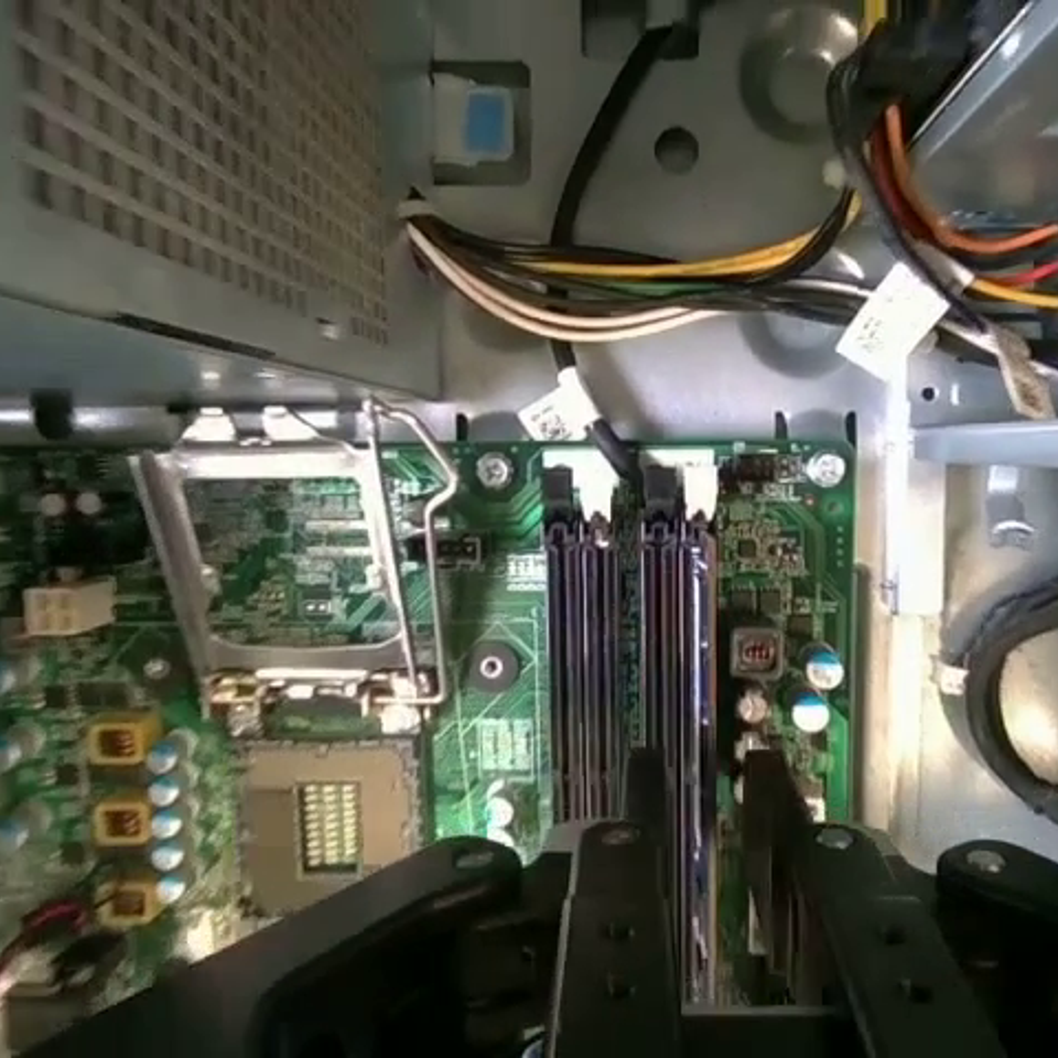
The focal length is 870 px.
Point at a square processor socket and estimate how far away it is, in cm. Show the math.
Location: (329, 814)
Edge pixels: (246, 831), (418, 825)
Apparent size = √((418 - 246)² + (831 - 825)²) = 172 px
Actual size ≈ 4.0 cm
Distance = focal length · actual size / apparent size = 870 · 4.0 / 172 = 20.2 cm
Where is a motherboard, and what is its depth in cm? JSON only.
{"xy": [245, 671], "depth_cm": 18.9}
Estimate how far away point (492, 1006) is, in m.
0.102
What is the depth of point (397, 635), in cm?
19.1
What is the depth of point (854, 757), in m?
0.208
